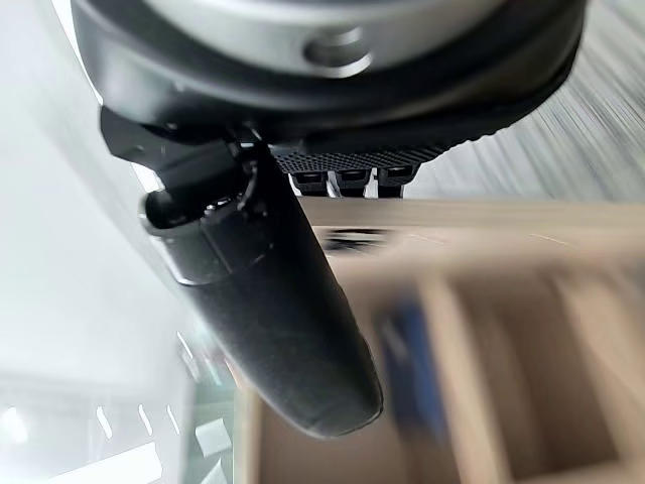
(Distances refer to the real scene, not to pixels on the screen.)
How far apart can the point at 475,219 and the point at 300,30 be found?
0.116 meters

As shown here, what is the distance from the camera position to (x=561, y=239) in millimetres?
151

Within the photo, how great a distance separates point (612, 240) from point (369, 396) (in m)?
0.166

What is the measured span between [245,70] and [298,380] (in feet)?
0.212

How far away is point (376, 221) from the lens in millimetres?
126

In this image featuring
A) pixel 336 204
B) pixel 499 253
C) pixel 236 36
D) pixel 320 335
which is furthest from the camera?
pixel 499 253

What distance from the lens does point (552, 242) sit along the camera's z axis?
153 mm

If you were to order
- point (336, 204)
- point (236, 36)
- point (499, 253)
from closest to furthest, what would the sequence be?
point (236, 36) → point (336, 204) → point (499, 253)

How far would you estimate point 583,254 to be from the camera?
0.555 feet

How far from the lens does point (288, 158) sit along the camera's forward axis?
0.070 metres

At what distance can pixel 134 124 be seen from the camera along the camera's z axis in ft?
0.182

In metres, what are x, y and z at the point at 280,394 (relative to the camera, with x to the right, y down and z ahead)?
(-0.010, 0.035, 0.074)

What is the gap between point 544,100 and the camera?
0.206 feet

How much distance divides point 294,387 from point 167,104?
0.065 m

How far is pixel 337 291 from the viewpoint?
0.240 feet

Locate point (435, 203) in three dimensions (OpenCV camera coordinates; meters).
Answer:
(0.049, -0.021, 0.129)

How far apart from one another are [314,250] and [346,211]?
5.9cm

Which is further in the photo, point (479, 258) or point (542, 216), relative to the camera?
point (479, 258)

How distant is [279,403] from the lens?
7.6 cm

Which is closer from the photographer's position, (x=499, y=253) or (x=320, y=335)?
(x=320, y=335)

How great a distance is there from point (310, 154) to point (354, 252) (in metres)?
0.089

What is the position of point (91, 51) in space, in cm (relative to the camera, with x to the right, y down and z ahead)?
(-3.7, -3.2, 4.8)
